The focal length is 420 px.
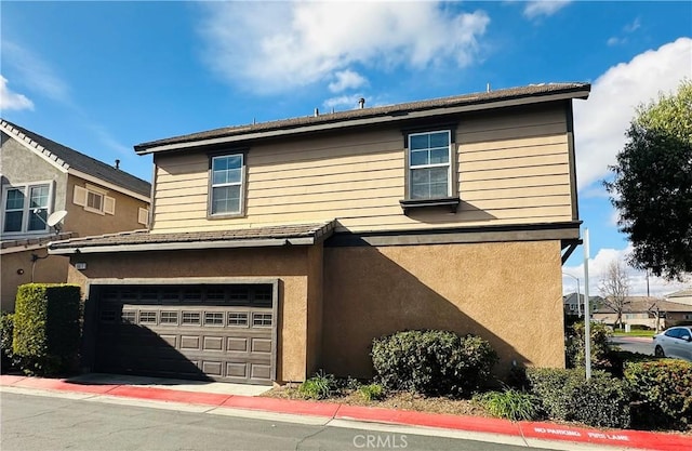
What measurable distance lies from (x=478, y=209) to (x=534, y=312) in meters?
2.49

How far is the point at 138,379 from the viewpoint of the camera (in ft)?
33.3

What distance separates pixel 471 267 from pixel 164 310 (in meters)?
7.52

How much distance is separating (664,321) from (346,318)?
49.9 meters

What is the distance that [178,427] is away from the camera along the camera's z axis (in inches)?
256

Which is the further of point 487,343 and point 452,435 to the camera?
point 487,343

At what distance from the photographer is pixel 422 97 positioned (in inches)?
477

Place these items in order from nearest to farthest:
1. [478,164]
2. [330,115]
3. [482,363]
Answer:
[482,363]
[478,164]
[330,115]

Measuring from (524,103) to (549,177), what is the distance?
5.72 feet

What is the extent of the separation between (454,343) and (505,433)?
205 cm

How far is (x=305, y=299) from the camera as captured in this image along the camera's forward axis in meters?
9.12

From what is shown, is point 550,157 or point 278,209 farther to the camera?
point 278,209

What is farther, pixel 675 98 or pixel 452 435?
pixel 675 98

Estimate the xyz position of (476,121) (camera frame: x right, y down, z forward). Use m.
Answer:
(3.06, -2.44, 9.91)

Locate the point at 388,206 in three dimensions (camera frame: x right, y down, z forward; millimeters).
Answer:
(1042, -475, 10273)

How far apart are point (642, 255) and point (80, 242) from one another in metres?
17.2

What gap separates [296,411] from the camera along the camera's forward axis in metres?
7.55

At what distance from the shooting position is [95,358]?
10852mm

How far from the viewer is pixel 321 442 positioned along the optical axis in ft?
19.4

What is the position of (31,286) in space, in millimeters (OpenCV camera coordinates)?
(-7492, 1444, 10047)

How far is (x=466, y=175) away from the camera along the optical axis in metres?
9.77

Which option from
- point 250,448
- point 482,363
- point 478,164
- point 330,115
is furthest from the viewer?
point 330,115

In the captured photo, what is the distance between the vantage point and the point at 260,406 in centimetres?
788
